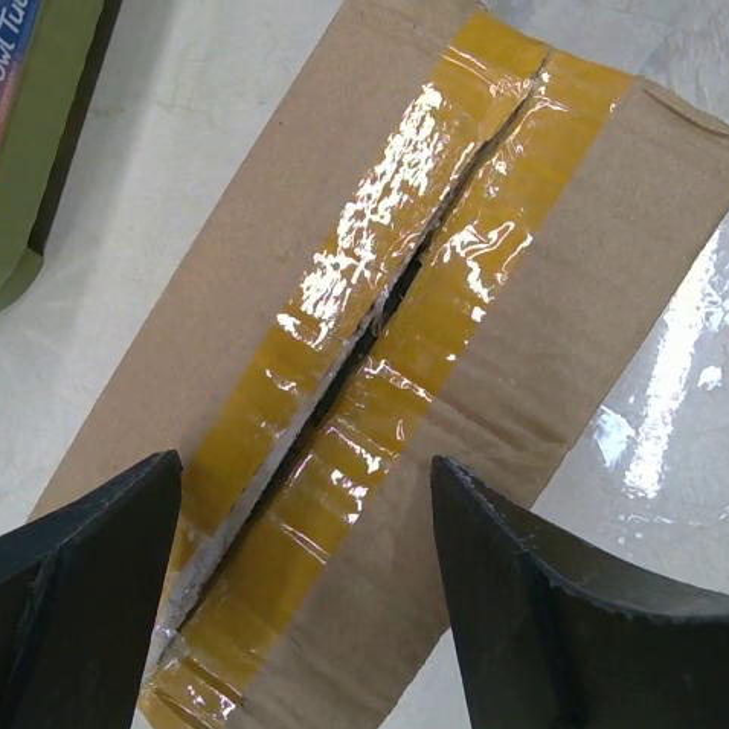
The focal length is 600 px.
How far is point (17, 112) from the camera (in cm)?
27.7
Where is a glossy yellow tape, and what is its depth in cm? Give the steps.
Location: (272, 571)
Edges: (351, 377), (419, 420)
Span in pixels = sqrt((419 - 351)**2 + (420 - 377)**2) = 80 px
True span ~ 2.0 cm
Depth = focal length * true span / span in pixels = 600 * 2.0 / 80 = 15.0 cm
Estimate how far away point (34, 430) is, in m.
0.329
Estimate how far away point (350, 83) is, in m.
0.153
